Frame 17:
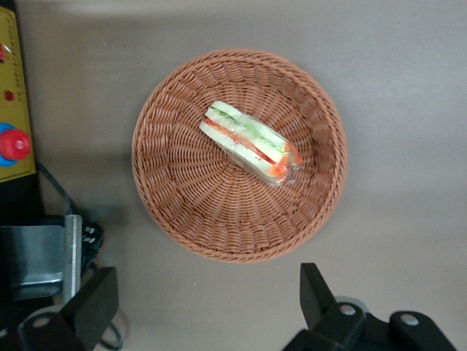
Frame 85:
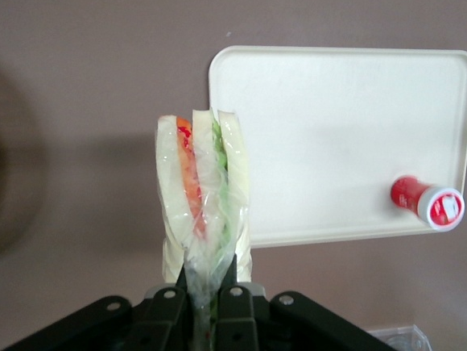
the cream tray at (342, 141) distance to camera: 442 millimetres.
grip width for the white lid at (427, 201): 58 millimetres.
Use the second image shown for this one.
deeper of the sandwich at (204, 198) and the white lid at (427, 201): The white lid.
